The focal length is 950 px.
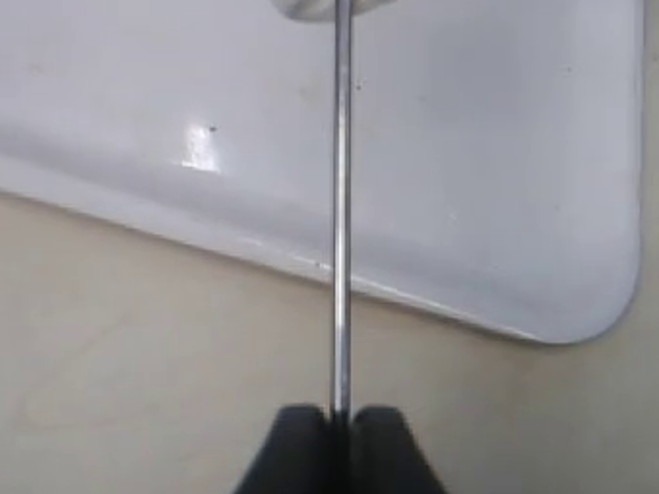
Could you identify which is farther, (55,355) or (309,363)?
(309,363)

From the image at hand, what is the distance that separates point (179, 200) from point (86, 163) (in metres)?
0.02

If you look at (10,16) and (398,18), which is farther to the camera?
(398,18)

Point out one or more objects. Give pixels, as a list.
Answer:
- rod (340, 186)

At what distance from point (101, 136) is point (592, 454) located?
0.14m

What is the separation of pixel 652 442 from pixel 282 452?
0.17 m

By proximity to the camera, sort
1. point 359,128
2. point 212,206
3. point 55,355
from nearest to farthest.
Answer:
point 55,355, point 212,206, point 359,128

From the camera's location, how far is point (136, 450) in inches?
7.39

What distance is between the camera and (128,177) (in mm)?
202

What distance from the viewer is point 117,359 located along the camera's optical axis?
0.627ft

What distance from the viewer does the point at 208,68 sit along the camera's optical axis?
219 mm

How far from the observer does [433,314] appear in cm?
22.5

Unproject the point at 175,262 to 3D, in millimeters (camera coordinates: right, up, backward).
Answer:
(-33, -3, -202)

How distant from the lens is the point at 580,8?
28.0 centimetres

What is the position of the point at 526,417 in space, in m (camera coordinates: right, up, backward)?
(0.047, -0.041, -0.229)

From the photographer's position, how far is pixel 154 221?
0.642ft

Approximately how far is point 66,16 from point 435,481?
15.0 centimetres

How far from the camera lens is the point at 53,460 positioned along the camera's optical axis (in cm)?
18.1
